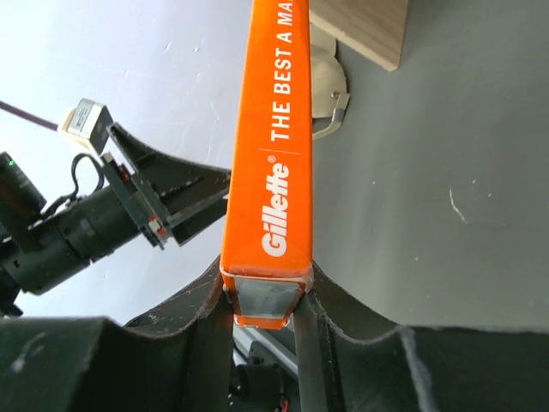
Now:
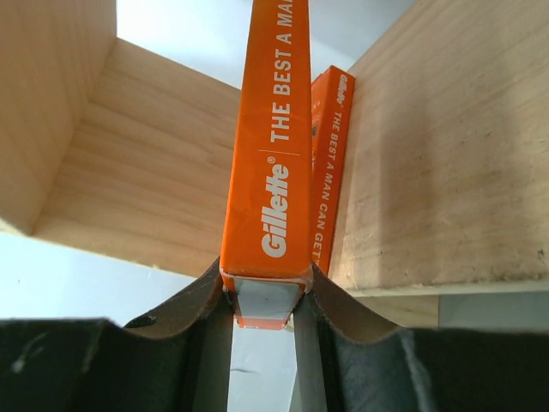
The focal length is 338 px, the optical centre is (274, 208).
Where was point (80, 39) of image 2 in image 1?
out of view
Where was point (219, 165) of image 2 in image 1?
out of view
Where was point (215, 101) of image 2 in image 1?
out of view
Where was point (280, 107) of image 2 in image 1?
moved
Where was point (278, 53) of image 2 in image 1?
moved
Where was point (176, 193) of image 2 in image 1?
out of view
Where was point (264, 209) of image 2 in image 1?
moved
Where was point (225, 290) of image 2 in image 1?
on the gripper
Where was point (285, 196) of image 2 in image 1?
moved
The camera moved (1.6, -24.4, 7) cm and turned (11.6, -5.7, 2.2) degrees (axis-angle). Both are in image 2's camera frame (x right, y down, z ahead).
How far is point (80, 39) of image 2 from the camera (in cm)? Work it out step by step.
In image 1: out of view, so can't triangulate
Depth by eye ≈ 22.7 cm
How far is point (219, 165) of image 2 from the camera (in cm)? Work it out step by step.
In image 1: out of view, so can't triangulate
Depth by eye ≈ 32.2 cm
